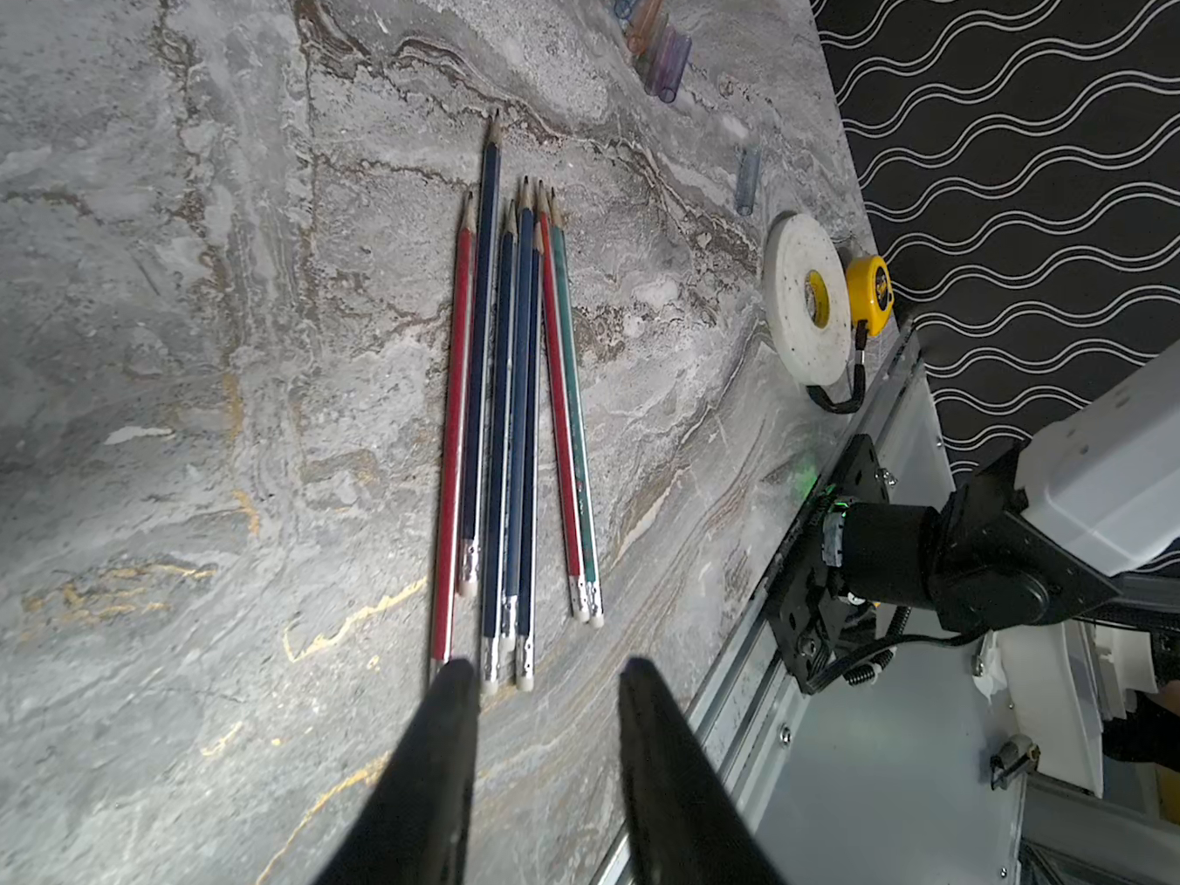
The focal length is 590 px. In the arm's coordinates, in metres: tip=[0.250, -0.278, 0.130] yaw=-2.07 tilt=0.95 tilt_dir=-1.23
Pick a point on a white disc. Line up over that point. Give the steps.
White disc: pixel (808, 296)
Going straight down, the gripper lands at: (290, 597)
Gap right in the image: about 0.365 m
Gap up in the image: about 0.162 m
Image right, in the arm's axes = (cos(yaw), sin(yaw)) = (cos(-2.07), sin(-2.07)) = (-0.479, -0.878)
Image up, in the arm's axes = (-sin(yaw), cos(yaw)) = (0.878, -0.479)
Move = gap right * image right + gap up * image up = 0.365 * (-0.479, -0.878) + 0.162 * (0.878, -0.479) = (-0.033, -0.398) m
Goal = tip + move = (0.250, -0.278) + (-0.033, -0.398) = (0.217, -0.676) m
Length of the move = sqrt((-0.033)^2 + (-0.398)^2) = 0.399 m
Lined up before moving (within 0.02 m)? 0.399 >= 0.02, so no
